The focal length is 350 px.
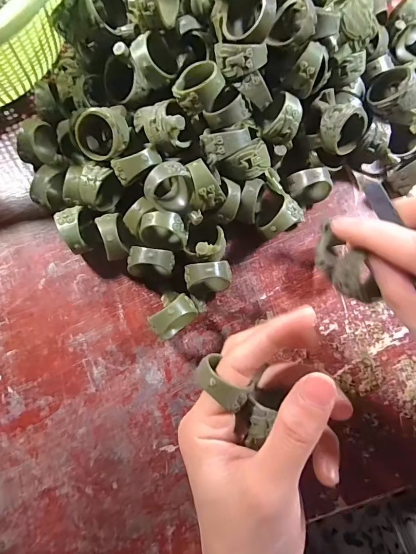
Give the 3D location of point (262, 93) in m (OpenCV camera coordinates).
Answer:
(0.031, -0.104, 0.202)

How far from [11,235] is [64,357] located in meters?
0.088

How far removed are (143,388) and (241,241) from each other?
0.111 meters

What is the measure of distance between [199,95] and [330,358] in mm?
171

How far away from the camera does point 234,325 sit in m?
0.223

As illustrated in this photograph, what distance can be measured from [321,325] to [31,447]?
0.189 metres

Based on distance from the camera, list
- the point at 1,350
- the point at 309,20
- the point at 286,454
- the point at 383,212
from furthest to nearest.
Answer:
the point at 1,350
the point at 309,20
the point at 383,212
the point at 286,454

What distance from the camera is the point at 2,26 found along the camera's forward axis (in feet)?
0.592

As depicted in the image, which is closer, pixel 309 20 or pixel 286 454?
pixel 286 454

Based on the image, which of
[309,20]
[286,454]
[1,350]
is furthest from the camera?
[1,350]

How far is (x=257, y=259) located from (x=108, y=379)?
0.120 m

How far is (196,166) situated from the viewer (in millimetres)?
195

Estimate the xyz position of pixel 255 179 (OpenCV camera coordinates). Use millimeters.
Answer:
(29, -60, 219)

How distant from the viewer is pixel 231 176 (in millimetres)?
214

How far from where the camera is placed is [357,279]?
0.560 feet

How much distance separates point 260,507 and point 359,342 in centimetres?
12.2

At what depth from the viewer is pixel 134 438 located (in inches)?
8.20

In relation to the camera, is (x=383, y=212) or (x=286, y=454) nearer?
(x=286, y=454)

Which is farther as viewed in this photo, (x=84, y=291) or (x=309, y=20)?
(x=84, y=291)

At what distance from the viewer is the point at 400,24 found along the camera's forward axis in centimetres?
23.6

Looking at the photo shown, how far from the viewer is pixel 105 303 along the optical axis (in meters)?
0.224

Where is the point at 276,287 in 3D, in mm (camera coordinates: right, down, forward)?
(44, 7, 228)

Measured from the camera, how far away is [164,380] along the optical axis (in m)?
0.215
